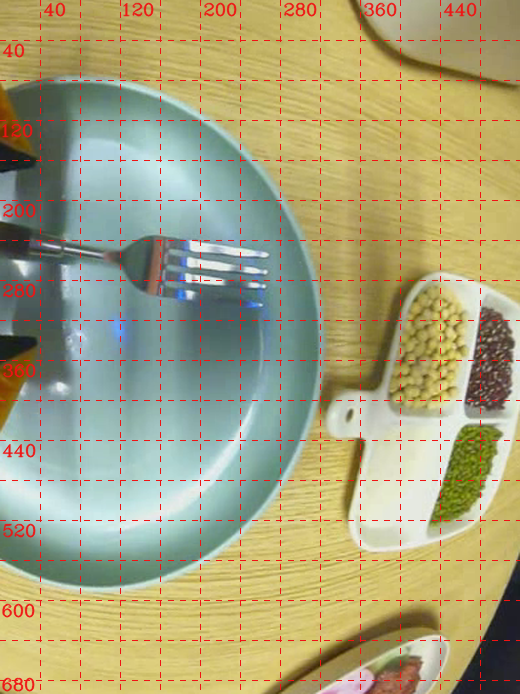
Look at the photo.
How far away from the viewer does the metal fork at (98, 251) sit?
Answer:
0.162 m.
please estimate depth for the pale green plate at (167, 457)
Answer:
0.183 m.
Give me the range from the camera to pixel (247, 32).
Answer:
0.185 m.
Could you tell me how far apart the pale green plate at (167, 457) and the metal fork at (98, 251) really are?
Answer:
0.094 m.
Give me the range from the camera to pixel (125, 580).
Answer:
0.159 m.
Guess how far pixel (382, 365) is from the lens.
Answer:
0.232 m.
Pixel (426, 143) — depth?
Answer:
0.235 m.
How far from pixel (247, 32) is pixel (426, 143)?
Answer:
0.144 m.
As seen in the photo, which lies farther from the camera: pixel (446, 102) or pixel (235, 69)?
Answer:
Pixel (446, 102).
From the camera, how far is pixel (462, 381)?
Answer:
0.239 m.
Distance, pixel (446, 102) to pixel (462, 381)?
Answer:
0.185 m.
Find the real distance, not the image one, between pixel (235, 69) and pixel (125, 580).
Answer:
0.247 m.
